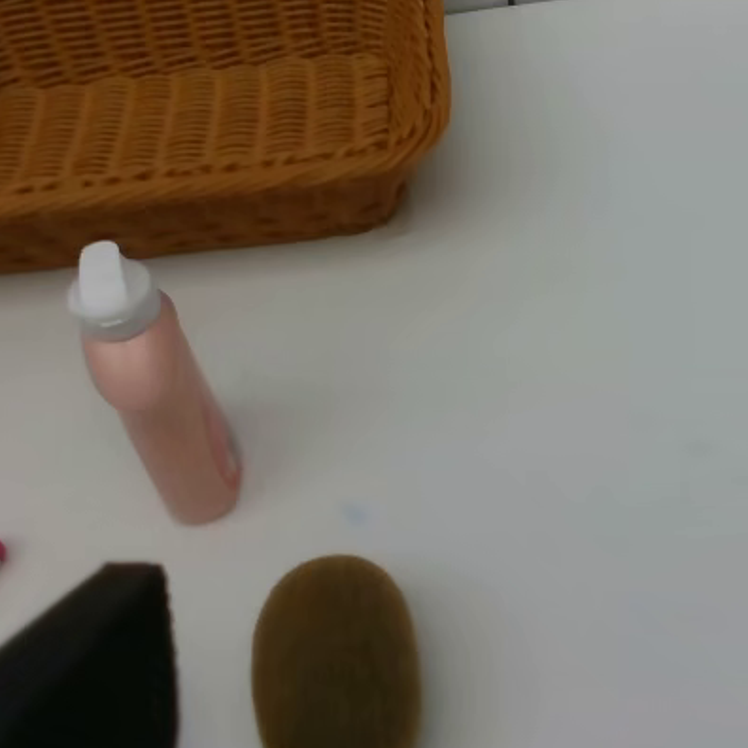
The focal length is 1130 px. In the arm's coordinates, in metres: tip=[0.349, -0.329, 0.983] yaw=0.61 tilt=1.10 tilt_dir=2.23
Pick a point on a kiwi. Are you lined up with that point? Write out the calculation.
Kiwi: at (333, 660)
Where the gripper would land if lowered straight down: below the picture
Error right in the picture ≈ -0.082 m
Error up in the picture ≈ 0.103 m
Picture right, in the arm's axes = (cos(yaw), sin(yaw)) = (cos(0.61), sin(0.61)) = (0.820, 0.573)
Picture up, in the arm's axes = (-sin(yaw), cos(yaw)) = (-0.573, 0.820)
Move = error right * picture right + error up * picture up = -0.082 * (0.820, 0.573) + 0.103 * (-0.573, 0.820) = (-0.126, 0.037) m
New position = tip + move = (0.349, -0.329) + (-0.126, 0.037) = (0.223, -0.292) m
Distance to move = sqrt((-0.126)^2 + 0.037^2) = 0.131 m
Lined up (within 0.02 m)? 0.131 >= 0.02, so no
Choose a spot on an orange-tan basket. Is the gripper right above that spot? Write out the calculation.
Orange-tan basket: at (152, 208)
Where the gripper would land if lowered straight down: below the picture
Error right in the picture ≈ -0.177 m
Error up in the picture ≈ 0.305 m
Picture right, in the arm's axes = (cos(yaw), sin(yaw)) = (cos(0.61), sin(0.61)) = (0.820, 0.573)
Picture up, in the arm's axes = (-sin(yaw), cos(yaw)) = (-0.573, 0.820)
Move = error right * picture right + error up * picture up = -0.177 * (0.820, 0.573) + 0.305 * (-0.573, 0.820) = (-0.320, 0.149) m
New position = tip + move = (0.349, -0.329) + (-0.320, 0.149) = (0.029, -0.180) m
Distance to move = sqrt((-0.320)^2 + 0.149^2) = 0.353 m
Lined up (within 0.02 m)? 0.353 >= 0.02, so no
